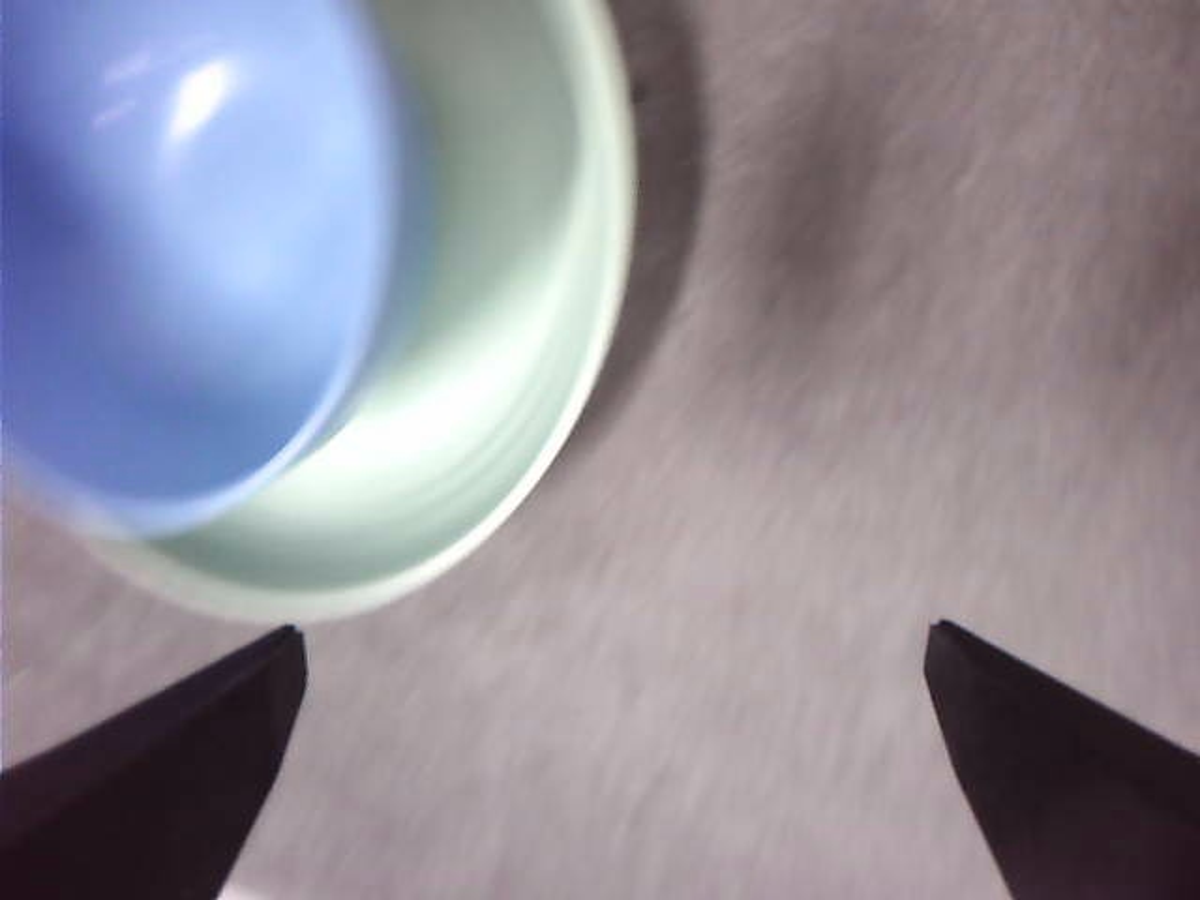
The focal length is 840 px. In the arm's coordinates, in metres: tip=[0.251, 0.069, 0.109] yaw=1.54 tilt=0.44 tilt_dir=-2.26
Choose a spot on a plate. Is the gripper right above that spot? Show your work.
Plate: at (507, 357)
Spot straight below the gripper: (746, 533)
Error right in the image ~ -0.063 m
Error up in the image ~ 0.042 m
Image right, in the arm's axes = (cos(yaw), sin(yaw)) = (cos(1.54), sin(1.54)) = (0.031, 1.000)
Image up, in the arm's axes = (-sin(yaw), cos(yaw)) = (-1.000, 0.031)
Move = error right * image right + error up * image up = -0.063 * (0.031, 1.000) + 0.042 * (-1.000, 0.031) = (-0.044, -0.062) m
Target = tip + move = (0.251, 0.069) + (-0.044, -0.062) = (0.207, 0.007) m
Distance to move = sqrt((-0.044)**2 + (-0.062)**2) = 0.076 m
Lined up (within 0.02 m)? 0.076 >= 0.02, so no
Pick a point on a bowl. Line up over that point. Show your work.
Bowl: at (179, 244)
Spot straight below the gripper: (746, 533)
Error right in the image ~ -0.159 m
Error up in the image ~ 0.071 m
Image right, in the arm's axes = (cos(yaw), sin(yaw)) = (cos(1.54), sin(1.54)) = (0.031, 1.000)
Image up, in the arm's axes = (-sin(yaw), cos(yaw)) = (-1.000, 0.031)
Move = error right * image right + error up * image up = -0.159 * (0.031, 1.000) + 0.071 * (-1.000, 0.031) = (-0.076, -0.157) m
Target = tip + move = (0.251, 0.069) + (-0.076, -0.157) = (0.175, -0.088) m
Distance to move = sqrt((-0.076)**2 + (-0.157)**2) = 0.174 m
Lined up to begin with (within 0.02 m)? 0.174 >= 0.02, so no
